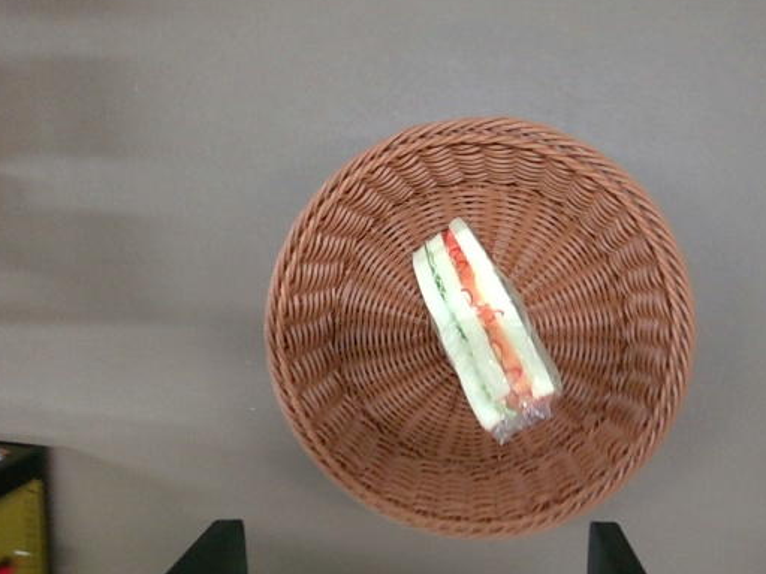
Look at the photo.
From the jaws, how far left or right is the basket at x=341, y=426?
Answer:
left by 7.9 cm
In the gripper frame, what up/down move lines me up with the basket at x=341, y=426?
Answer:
down by 5.5 cm
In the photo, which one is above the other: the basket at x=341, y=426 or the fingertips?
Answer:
the basket at x=341, y=426
